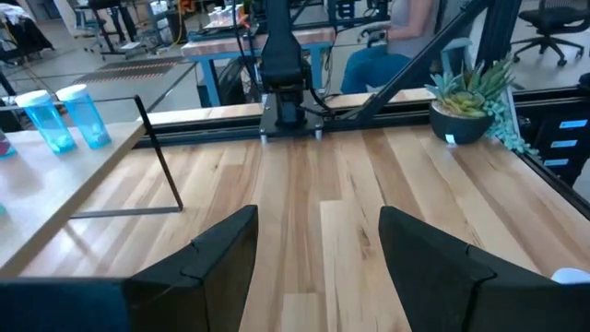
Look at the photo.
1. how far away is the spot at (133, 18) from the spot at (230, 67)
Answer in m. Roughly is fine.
4.39 metres.
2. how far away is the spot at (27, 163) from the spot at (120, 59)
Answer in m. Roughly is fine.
5.76 metres.
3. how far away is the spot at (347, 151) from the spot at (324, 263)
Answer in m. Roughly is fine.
0.24 metres.
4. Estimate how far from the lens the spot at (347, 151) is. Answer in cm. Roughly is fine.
52 centimetres.
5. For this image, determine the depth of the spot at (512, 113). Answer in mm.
477 millimetres.
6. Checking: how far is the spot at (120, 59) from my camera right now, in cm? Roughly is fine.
503 centimetres.
